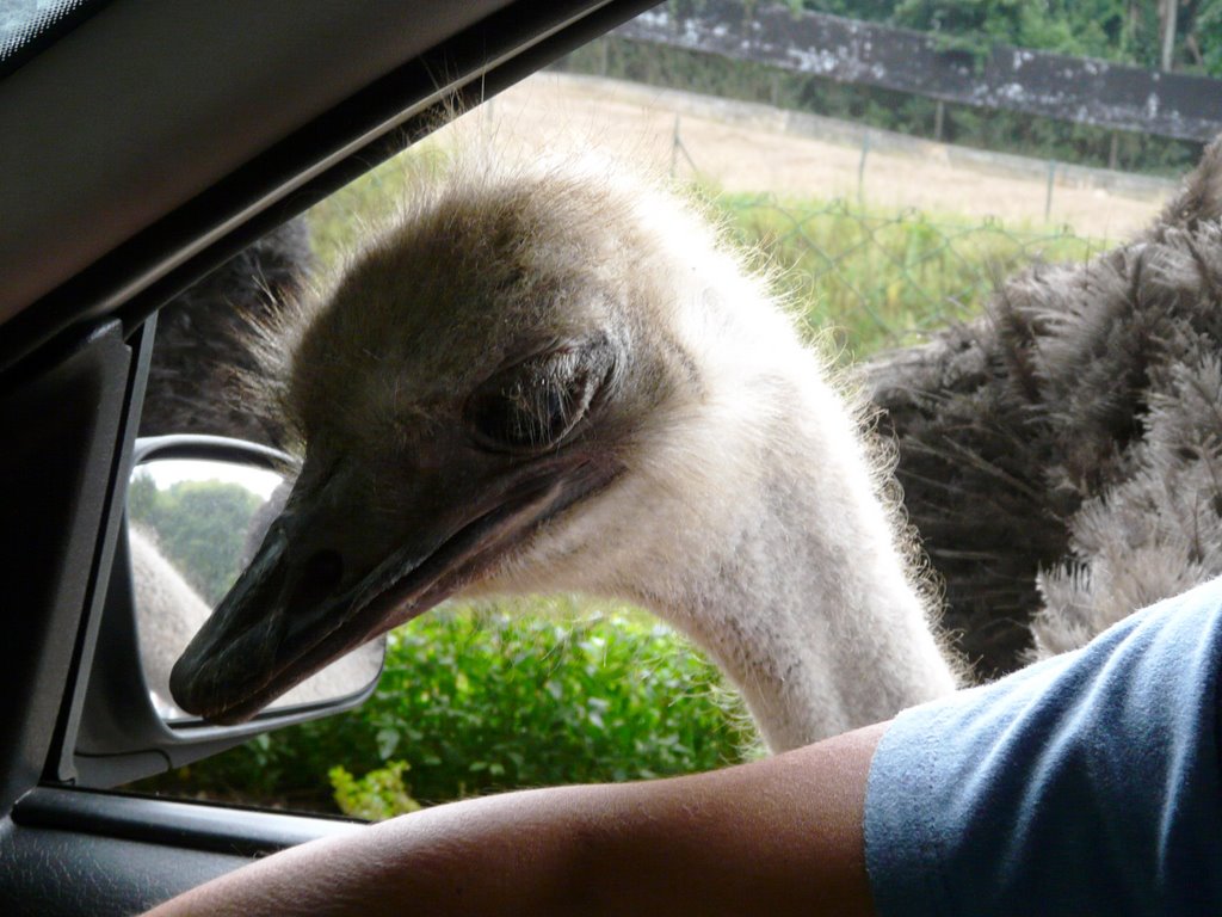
Find the distance between the side mirror housing and the camera. Give it in meters. Tell me briefly.
1.24 metres.
the depth at pixel (197,60), in meters? Tell me briefly.
It's roughly 0.91 metres from the lens.
i need the depth for pixel (754,295)
Give it in meters. Tell me briefly.
Its depth is about 1.16 metres.
What's the depth of pixel (930,207) in this frame, in meters? Tell me briefly.
I'd say 1.63 metres.
Depth reading at pixel (1119,402), in meters? Tell me briefly.
I'd estimate 1.29 metres.
